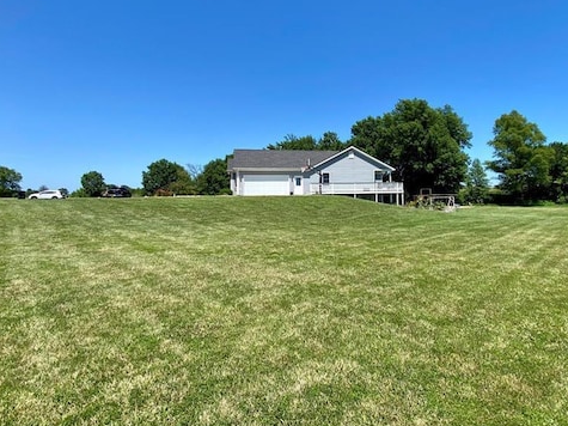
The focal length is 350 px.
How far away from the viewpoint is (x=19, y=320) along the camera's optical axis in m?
4.36

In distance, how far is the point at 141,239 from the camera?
9.70m

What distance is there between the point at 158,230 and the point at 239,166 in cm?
1852

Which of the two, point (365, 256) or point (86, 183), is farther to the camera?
point (86, 183)

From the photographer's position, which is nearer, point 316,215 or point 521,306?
point 521,306

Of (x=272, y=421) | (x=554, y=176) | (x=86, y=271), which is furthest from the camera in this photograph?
(x=554, y=176)

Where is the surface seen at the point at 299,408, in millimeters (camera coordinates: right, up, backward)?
(125, -1461, -2714)

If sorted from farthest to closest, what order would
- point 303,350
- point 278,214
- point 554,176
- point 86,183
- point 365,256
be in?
point 86,183
point 554,176
point 278,214
point 365,256
point 303,350

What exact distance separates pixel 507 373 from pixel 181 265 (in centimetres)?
558

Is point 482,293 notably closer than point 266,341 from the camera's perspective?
No

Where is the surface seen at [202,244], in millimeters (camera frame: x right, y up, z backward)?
(-2064, -787, -9135)

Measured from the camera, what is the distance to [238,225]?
42.6 feet

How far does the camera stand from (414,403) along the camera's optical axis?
8.91 ft

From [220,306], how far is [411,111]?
37916 mm

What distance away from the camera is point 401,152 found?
37484 mm

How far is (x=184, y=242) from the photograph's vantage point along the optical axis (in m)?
9.47

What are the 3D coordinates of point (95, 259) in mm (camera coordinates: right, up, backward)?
(-3833, -914, -7398)

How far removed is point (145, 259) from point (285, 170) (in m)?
23.4

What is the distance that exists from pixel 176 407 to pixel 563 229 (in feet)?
53.5

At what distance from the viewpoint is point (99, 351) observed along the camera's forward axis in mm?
3616

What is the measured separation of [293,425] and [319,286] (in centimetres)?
313

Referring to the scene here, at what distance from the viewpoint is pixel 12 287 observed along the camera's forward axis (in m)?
5.51

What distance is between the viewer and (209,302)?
496cm
